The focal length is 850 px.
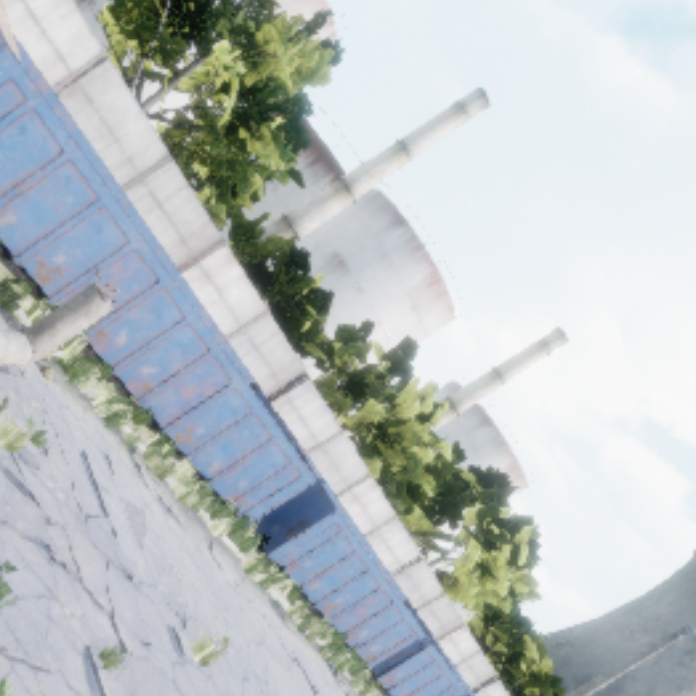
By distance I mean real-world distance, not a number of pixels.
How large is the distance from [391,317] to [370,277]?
3566 mm

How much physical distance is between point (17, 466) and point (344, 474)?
2264cm

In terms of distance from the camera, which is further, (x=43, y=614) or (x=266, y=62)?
(x=266, y=62)

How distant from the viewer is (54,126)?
44.9 ft

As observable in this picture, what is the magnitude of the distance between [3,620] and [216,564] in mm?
9412

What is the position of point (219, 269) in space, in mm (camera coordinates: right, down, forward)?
(-3791, -2147, 24438)

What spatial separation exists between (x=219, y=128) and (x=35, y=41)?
666cm

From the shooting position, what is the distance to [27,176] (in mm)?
13928

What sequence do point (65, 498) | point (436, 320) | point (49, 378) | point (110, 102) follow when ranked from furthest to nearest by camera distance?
point (436, 320) → point (110, 102) → point (49, 378) → point (65, 498)

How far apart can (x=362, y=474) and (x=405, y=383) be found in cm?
536

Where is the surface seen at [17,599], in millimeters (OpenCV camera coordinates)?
(-2904, 2204, 6948)

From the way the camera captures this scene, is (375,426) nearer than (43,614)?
No

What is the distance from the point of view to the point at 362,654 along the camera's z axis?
2514 cm

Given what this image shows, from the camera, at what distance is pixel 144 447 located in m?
15.4

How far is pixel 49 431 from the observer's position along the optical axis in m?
10.8

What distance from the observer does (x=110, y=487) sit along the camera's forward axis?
11896 millimetres

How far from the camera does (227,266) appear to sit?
965 inches

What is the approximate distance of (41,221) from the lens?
566 inches

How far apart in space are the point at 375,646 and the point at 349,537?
5.27 m

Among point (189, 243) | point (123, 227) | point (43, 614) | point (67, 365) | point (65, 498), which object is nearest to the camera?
point (43, 614)

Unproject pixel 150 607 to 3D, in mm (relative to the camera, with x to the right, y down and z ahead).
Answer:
(-2526, 3304, 10266)

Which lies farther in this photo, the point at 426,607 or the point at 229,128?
the point at 426,607

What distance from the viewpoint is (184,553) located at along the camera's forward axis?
13766mm
